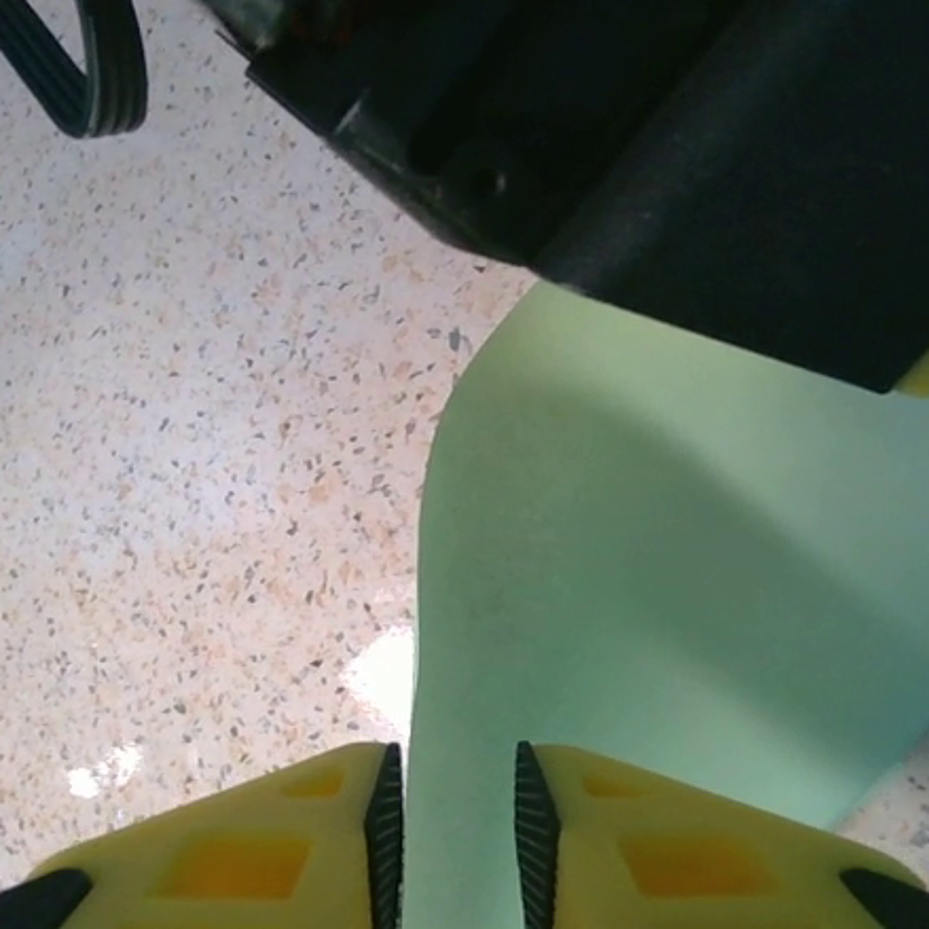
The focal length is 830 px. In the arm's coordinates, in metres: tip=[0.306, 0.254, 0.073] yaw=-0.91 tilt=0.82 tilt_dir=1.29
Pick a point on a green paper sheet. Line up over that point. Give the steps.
Green paper sheet: pixel (720, 568)
Where the gripper would land: (654, 721)
Offset right in the image ≈ 0.013 m
Offset up in the image ≈ 0.027 m
Image right, in the arm's axes = (cos(yaw), sin(yaw)) = (cos(-0.91), sin(-0.91)) = (0.614, -0.790)
Image up, in the arm's axes = (-sin(yaw), cos(yaw)) = (0.790, 0.614)
Move = offset right · image right + offset up · image up = 0.013 · (0.614, -0.790) + 0.027 · (0.790, 0.614) = (0.029, 0.006) m
Goal = tip + move = (0.306, 0.254) + (0.029, 0.006) = (0.335, 0.260) m
Length of the move = √(0.029² + 0.006²) = 0.030 m
Already lined up (within 0.02 m)? 0.030 ≥ 0.02, so no
